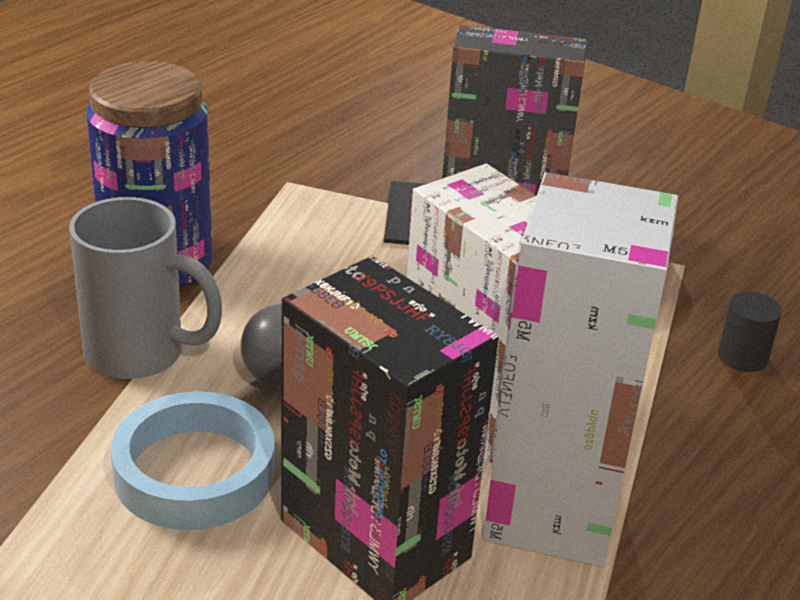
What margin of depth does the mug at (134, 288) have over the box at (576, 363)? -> Around 152 millimeters, I think.
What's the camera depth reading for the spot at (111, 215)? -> It's 862 millimeters away.
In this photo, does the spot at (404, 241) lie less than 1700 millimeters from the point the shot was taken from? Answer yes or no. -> yes
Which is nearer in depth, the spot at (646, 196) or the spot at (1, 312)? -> The spot at (646, 196) is in front.
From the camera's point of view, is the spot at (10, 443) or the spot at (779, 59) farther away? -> Looks like the spot at (779, 59).
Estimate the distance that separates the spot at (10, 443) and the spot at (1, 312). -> 143 millimeters or so.
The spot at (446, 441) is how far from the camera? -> 667 millimeters.
